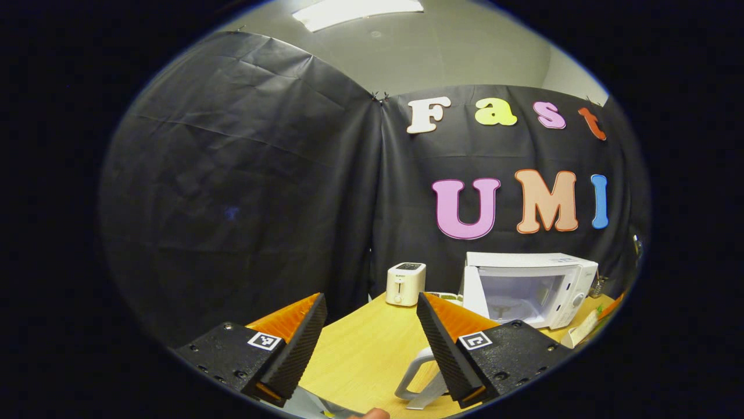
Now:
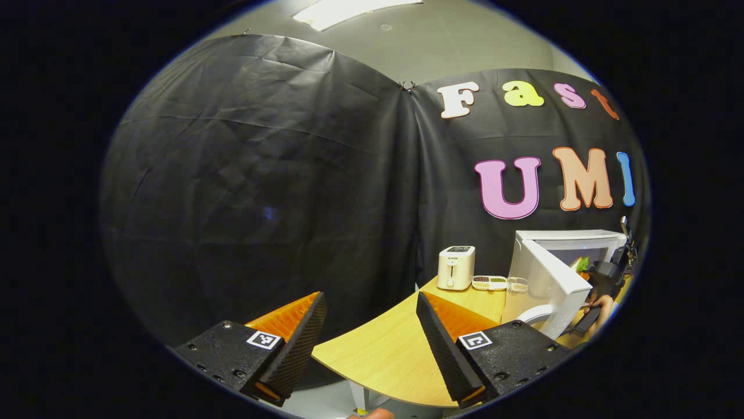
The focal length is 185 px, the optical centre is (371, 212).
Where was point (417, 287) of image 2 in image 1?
[370, 299]
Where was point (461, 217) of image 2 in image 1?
[415, 234]
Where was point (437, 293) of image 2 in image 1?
[385, 307]
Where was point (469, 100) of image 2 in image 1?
[438, 116]
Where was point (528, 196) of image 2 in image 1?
[484, 217]
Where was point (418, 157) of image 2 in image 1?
[378, 171]
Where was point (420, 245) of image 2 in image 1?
[373, 259]
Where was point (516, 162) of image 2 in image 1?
[475, 182]
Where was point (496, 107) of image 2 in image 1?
[464, 124]
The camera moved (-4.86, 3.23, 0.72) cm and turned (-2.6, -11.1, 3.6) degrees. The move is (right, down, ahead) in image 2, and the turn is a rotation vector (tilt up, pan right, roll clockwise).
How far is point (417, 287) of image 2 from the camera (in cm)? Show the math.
Same point in image 1: (370, 299)
Lens distortion: too large to triangulate
Depth by eye: about 92.4 cm
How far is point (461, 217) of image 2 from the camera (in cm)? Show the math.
Same point in image 1: (415, 234)
Lens distortion: too large to triangulate
Depth by eye: about 79.8 cm
